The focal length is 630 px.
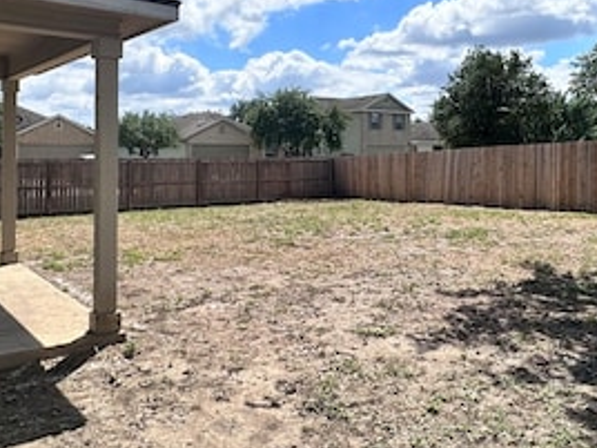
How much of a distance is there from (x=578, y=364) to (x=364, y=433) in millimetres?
1833

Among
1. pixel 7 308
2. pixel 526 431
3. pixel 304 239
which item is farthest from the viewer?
pixel 304 239

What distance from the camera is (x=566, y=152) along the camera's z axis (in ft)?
46.2

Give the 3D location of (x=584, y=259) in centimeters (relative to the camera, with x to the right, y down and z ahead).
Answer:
(368, 42, 808)

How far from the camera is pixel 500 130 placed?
23.2 meters

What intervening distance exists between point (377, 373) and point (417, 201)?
13971 mm

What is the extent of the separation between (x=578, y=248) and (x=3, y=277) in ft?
24.5

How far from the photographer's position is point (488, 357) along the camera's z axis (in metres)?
4.52

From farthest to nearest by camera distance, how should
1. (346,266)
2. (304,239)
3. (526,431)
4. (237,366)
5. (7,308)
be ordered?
(304,239), (346,266), (7,308), (237,366), (526,431)

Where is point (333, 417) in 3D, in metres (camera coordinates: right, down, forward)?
(0.19, 1.03, 3.59)

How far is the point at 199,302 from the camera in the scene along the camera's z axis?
6.24 meters

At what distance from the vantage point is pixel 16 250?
859 cm

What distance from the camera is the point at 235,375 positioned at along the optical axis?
4261 mm

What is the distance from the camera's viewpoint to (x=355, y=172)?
65.0 ft

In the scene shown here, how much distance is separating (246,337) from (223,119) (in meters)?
40.2

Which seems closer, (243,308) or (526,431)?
(526,431)

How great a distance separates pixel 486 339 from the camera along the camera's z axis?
4.93 meters

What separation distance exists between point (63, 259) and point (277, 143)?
29609mm

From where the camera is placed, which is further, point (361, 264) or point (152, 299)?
point (361, 264)

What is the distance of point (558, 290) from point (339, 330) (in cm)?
266

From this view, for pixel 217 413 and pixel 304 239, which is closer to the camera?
pixel 217 413

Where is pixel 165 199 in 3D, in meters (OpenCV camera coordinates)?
(-3.53, -0.75, 17.05)

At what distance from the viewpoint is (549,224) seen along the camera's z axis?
1187 centimetres
